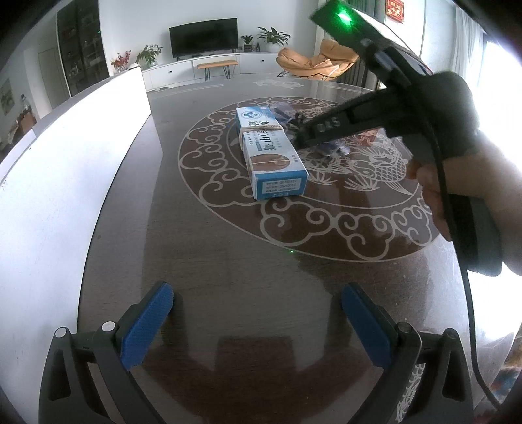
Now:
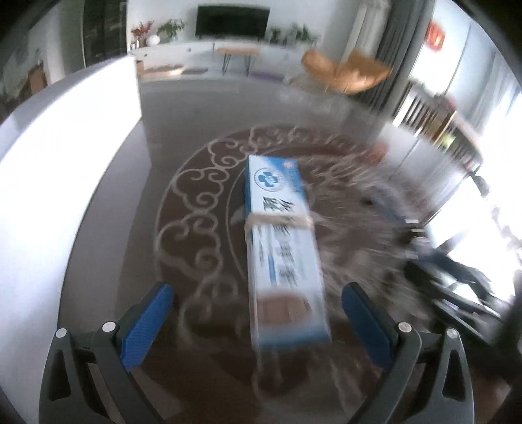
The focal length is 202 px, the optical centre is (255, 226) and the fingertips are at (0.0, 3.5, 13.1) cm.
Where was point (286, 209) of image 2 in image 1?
[264, 124]
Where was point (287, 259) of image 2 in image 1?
[267, 140]
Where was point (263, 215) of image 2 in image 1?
[250, 127]
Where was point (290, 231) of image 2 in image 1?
[268, 132]
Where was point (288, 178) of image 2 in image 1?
[264, 112]
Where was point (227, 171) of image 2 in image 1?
[224, 124]
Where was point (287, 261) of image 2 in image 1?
[267, 141]
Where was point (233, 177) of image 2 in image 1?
[228, 126]
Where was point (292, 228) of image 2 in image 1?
[269, 131]
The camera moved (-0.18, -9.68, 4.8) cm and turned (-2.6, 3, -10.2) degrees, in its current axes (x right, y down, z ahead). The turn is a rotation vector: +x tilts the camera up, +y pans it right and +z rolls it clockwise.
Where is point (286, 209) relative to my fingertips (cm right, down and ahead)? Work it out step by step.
In image 1: (264, 124)
Lens distortion: too large to triangulate
Estimated depth ~ 12.9 cm
Right of the camera = (x - centre x) * depth / focal length = (286 - 255) * 12.9 / 202 = 2.0 cm
Down from the camera = (y - centre y) * depth / focal length = (209 - 226) * 12.9 / 202 = -1.1 cm
Offset = (right, down, depth) - fingertips = (2.0, -1.1, 12.9) - (0.0, 3.5, 13.1) = (2.0, -4.6, -0.2) cm
Between the fingers? no
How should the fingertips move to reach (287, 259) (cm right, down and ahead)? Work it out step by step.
In image 1: (267, 140)
Lens distortion: small
Without the rotation = (267, 140) rotated by (2.6, -3, 10.2) degrees = (273, 132)
Disparity in y = 132 - 259 = -127 px
Pixels from centre = 132 - 226 = -94 px
Depth = (focal length * move down - pixels from centre * move ahead) / disparity = (202 * (-9.68) - (-94) * 4.8) / (-127) = (-1955.36 - (-451.2)) / (-127) = -1504.16 / (-127) = 11.8 cm
Right of the camera = (x - centre x) * depth / focal length = (287 - 255) * 11.8 / 202 = 1.9 cm
Down from the camera = (y - centre y) * depth / focal length = (259 - 226) * 11.8 / 202 = 1.9 cm
Offset = (right, down, depth) - fingertips = (1.9, 1.9, 11.8) - (0.0, 3.5, 13.1) = (1.9, -1.6, -1.3) cm
Between the fingers? maybe
